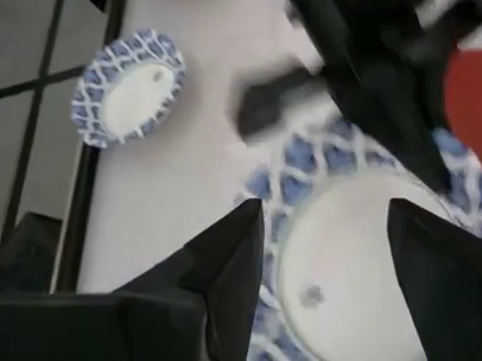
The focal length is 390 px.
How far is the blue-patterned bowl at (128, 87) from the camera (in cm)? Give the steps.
True span ~ 18.0 cm
Edge pixels: (82, 135), (173, 44)
Apparent span = sqrt((173 - 82)**2 + (135 - 44)**2) = 129 px
Distance from the camera = focal length * true span / apparent span = 390 * 18.0 / 129 = 54.4 cm
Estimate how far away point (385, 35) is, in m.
0.19
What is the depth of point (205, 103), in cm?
53.3
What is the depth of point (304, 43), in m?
0.52
